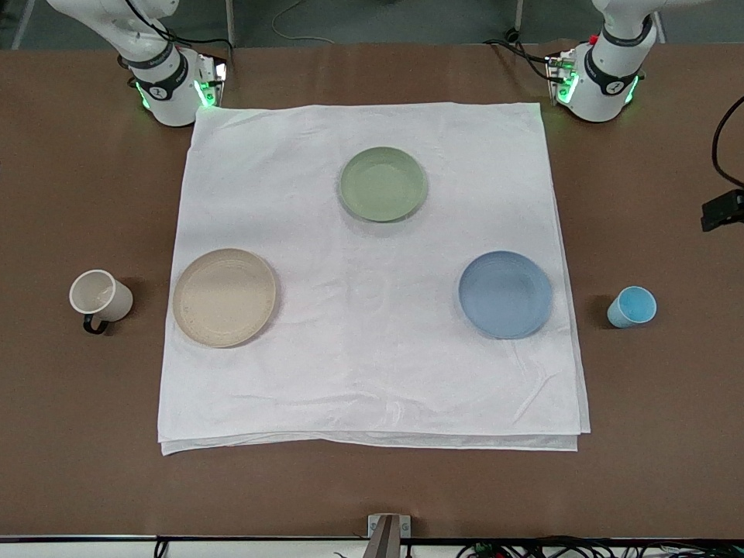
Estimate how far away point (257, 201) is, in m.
1.202
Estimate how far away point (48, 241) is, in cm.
118.8
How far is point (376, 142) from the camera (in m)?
1.243
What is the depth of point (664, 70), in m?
1.332
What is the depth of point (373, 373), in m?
1.056
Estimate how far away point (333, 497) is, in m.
0.982
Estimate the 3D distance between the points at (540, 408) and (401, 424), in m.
0.283
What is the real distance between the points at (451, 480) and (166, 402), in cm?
59.3
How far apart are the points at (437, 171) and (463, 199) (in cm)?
9.8
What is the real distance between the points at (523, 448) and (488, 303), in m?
0.301
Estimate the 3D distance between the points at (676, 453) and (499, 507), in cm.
36.7
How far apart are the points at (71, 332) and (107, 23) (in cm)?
64.5
